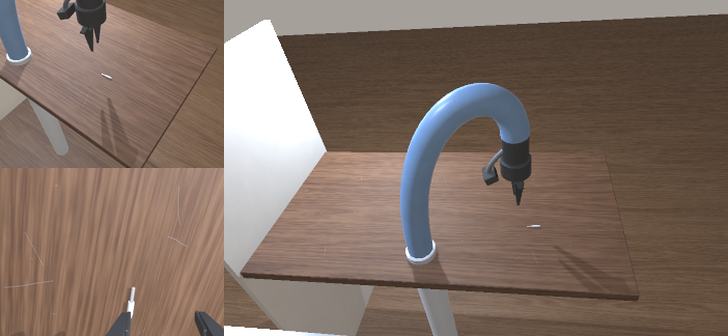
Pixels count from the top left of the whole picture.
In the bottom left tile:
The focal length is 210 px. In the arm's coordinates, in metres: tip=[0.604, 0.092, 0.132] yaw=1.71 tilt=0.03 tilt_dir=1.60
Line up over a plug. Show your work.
Plug: at (131, 302)
Spot straight below the gripper: (151, 262)
Error right in the image ≈ -0.022 m
Error up in the image ≈ -0.043 m
Image right, in the arm's axes = (cos(yaw), sin(yaw)) = (cos(1.71), sin(1.71)) = (-0.139, 0.990)
Image up, in the arm's axes = (-sin(yaw), cos(yaw)) = (-0.990, -0.139)
Move = error right * image right + error up * image up = -0.022 * (-0.139, 0.990) + (-0.043) * (-0.990, -0.139) = (0.046, -0.016) m
Goal = tip + move = (0.604, 0.092) + (0.046, -0.016) = (0.650, 0.076) m
Distance to move = sqrt(0.046^2 + (-0.016)^2) = 0.049 m
Already lined up (within 0.02 m)? 0.049 >= 0.02, so no
